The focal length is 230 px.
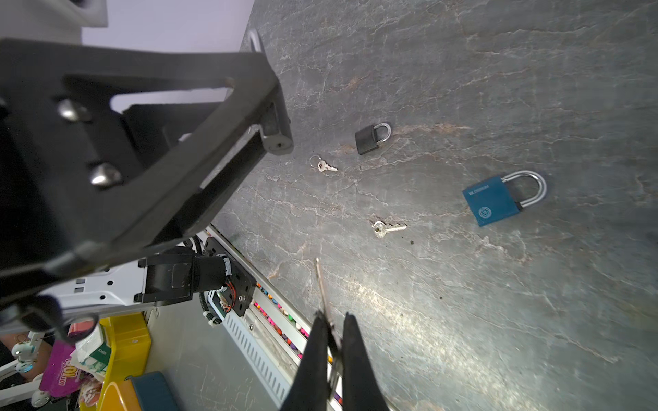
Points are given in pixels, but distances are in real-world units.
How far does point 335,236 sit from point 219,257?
0.269 meters

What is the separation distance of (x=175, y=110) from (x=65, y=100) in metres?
0.052

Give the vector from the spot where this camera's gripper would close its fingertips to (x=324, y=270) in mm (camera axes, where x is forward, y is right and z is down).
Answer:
(245, -11, 50)

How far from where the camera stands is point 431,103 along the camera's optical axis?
0.283m

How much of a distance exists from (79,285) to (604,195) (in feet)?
1.872

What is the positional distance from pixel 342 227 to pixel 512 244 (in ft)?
0.634

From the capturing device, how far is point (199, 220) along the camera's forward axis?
4.77 inches

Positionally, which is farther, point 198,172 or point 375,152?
point 375,152

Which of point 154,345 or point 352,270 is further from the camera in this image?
point 154,345

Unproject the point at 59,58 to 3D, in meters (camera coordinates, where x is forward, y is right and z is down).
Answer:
(0.071, -0.084, -0.040)

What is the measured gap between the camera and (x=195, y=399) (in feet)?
1.579

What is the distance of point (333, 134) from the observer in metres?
0.370

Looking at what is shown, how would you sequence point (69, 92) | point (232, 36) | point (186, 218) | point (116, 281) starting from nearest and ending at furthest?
point (69, 92) → point (186, 218) → point (116, 281) → point (232, 36)

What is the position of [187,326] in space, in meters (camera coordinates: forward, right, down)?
(0.548, -0.346, 0.286)

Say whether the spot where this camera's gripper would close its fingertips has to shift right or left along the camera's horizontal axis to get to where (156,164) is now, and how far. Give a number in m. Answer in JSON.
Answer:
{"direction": "left", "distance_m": 0.057}

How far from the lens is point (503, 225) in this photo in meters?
0.224

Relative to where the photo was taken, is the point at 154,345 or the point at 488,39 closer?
the point at 488,39

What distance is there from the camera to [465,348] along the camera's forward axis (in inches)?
8.94

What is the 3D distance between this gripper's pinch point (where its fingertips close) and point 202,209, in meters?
0.086

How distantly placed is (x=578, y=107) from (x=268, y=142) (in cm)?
27.3

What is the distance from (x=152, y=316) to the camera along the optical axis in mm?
668

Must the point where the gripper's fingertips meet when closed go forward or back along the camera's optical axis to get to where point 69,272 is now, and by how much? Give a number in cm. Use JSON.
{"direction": "back", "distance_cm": 2.5}

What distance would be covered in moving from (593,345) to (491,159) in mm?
161

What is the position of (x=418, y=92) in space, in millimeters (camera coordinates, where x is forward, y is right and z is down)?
(295, 110, -125)

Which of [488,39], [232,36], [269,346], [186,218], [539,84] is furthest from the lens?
[232,36]

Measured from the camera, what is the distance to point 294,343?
0.357 meters

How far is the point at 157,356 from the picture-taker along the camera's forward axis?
612mm
